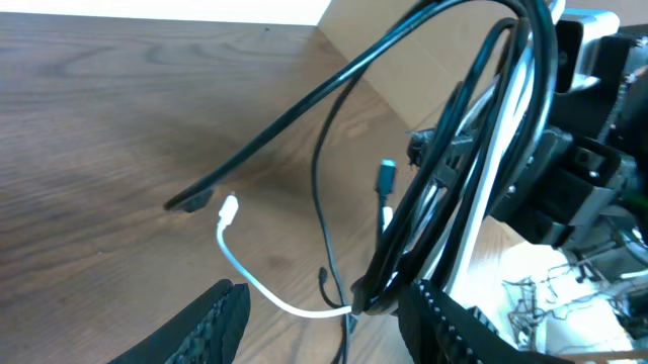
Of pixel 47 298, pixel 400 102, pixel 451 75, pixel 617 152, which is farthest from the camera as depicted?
pixel 400 102

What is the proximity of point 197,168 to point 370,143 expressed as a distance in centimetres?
40.7

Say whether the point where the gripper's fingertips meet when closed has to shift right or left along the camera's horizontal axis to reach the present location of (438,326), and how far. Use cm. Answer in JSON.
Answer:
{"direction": "right", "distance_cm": 2.8}

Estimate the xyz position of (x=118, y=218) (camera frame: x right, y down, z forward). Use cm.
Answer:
(-21.9, 3.9, 34.4)

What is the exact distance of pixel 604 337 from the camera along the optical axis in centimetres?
255.7

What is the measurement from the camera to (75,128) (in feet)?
1.223

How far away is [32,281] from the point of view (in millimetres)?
277

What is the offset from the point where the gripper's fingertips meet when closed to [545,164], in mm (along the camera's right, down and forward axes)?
(132, -45, 100)

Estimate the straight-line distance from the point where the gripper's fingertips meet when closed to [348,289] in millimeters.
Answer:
388

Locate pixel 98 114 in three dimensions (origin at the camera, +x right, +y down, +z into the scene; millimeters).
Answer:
(-280, -83, 400)

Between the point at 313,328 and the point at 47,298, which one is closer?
the point at 47,298

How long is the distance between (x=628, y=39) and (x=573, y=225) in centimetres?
10.5

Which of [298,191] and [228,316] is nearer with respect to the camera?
[228,316]

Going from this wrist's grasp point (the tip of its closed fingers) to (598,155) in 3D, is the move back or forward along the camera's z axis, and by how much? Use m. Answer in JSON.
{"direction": "forward", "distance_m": 0.093}

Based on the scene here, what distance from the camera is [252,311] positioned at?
0.369 meters

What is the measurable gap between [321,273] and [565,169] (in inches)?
12.80

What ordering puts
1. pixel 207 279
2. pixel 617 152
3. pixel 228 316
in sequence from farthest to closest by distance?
1. pixel 207 279
2. pixel 617 152
3. pixel 228 316

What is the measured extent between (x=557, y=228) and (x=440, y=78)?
0.691 m

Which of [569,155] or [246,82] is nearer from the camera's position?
[569,155]

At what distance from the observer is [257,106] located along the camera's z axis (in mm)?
583

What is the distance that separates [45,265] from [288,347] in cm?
24.8

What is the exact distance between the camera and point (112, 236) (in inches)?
13.05

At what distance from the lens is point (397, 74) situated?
86.6 cm

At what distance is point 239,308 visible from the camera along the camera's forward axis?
97 mm

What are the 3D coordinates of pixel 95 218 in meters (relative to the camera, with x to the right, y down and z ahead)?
(-0.235, 0.037, 0.332)

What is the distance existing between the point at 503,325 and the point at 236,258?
93.13 inches

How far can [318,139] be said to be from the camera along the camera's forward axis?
0.629m
